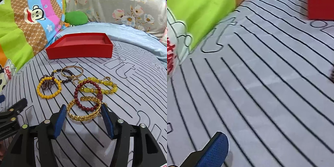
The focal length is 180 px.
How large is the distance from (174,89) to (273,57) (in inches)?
5.01

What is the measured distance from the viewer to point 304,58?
19.5 centimetres

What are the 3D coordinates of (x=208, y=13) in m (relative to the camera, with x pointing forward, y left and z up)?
(0.289, 0.077, 0.116)

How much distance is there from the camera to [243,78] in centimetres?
19.7

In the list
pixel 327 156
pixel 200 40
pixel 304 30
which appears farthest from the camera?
pixel 200 40

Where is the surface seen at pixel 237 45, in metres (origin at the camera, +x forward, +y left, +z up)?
(0.237, 0.019, 0.049)

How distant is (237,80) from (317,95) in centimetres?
8.5

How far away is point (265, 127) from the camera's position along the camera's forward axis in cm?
15.2

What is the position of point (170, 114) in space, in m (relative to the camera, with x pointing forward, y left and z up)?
(0.185, 0.090, -0.034)

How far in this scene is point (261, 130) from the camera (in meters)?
0.151

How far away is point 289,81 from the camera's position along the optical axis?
179 millimetres

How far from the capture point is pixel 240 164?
0.135 metres

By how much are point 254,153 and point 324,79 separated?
3.93 inches

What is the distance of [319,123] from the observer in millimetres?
141

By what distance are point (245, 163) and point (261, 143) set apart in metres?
0.022

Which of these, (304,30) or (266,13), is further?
(266,13)

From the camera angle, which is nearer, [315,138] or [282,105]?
[315,138]

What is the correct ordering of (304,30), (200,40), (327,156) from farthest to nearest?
(200,40)
(304,30)
(327,156)

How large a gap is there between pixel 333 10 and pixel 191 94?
0.220 metres

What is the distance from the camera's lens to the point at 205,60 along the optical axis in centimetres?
23.4

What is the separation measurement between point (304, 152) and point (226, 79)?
0.374 ft

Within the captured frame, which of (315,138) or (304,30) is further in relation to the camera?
(304,30)

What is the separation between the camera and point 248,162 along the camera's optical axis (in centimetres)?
13.4
